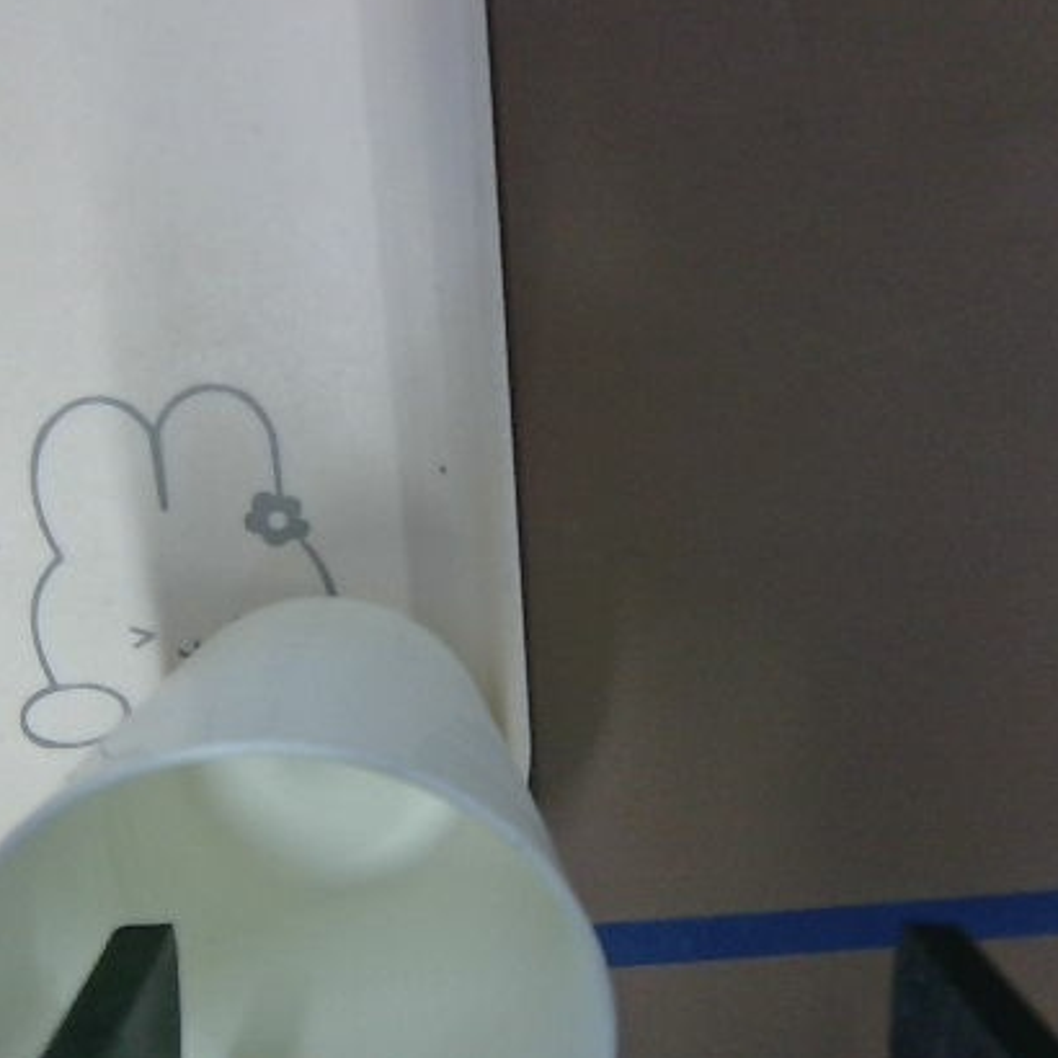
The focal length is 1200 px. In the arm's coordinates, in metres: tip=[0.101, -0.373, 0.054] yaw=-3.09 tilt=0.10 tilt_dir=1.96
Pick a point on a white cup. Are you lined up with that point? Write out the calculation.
White cup: pixel (313, 801)
Spot straight below the gripper: (548, 950)
Offset right in the picture ≈ -0.037 m
Offset up in the picture ≈ -0.005 m, after correcting for the viewing angle (in raw pixels, the point is above the landing spot)
Picture right, in the arm's axes = (cos(yaw), sin(yaw)) = (cos(-3.09), sin(-3.09)) = (-0.999, -0.052)
Picture up, in the arm's axes = (-sin(yaw), cos(yaw)) = (0.052, -0.999)
Move = offset right × picture right + offset up × picture up = -0.037 × (-0.999, -0.052) + (-0.005) × (0.052, -0.999) = (0.037, 0.007) m
New position = tip + move = (0.101, -0.373) + (0.037, 0.007) = (0.138, -0.366) m
Distance to move = √(0.037² + 0.007²) = 0.038 m
Lined up (within 0.02 m)? 0.038 ≥ 0.02, so no
